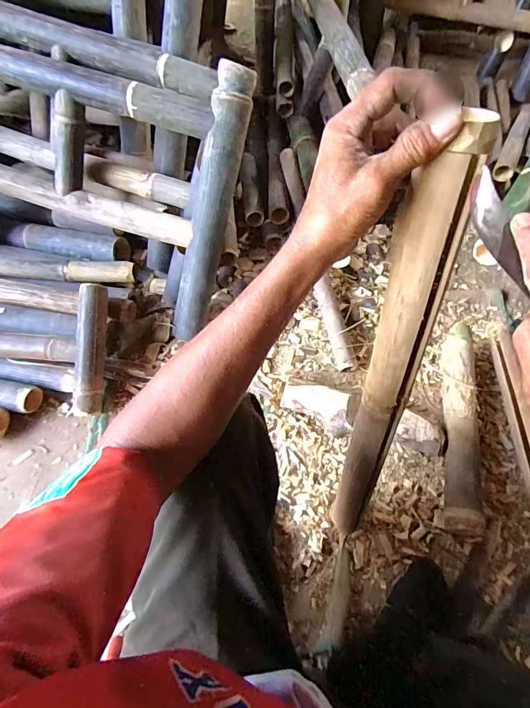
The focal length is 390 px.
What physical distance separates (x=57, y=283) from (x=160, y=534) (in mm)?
758

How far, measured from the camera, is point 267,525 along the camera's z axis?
432 millimetres

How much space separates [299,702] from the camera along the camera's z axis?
375mm

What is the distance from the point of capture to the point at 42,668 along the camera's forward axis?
0.592 feet

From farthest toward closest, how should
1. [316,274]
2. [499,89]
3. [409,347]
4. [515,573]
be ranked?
[499,89]
[515,573]
[409,347]
[316,274]

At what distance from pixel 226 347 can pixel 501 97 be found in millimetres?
1650

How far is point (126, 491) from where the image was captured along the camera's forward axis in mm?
277

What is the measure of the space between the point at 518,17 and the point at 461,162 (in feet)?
5.326

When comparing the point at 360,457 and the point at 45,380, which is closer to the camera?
the point at 360,457

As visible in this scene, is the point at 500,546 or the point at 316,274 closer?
the point at 316,274

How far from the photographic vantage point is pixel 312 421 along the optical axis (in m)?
0.819

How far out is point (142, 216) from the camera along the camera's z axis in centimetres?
81.4

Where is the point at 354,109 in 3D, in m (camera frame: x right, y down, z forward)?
(0.066, -0.180, 0.286)

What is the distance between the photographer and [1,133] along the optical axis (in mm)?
850

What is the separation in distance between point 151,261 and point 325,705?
0.922 m

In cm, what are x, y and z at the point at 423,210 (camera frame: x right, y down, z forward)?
(12.7, -11.5, 31.1)

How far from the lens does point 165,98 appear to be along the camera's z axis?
71.7 centimetres

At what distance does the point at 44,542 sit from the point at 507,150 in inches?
54.63

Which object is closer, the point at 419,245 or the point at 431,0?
the point at 419,245

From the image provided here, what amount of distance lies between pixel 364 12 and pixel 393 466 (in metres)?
1.673

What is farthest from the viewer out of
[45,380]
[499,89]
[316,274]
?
[499,89]

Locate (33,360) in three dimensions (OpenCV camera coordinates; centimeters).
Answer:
(-48.7, 1.4, 82.9)

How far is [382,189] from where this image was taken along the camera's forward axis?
10.93 inches
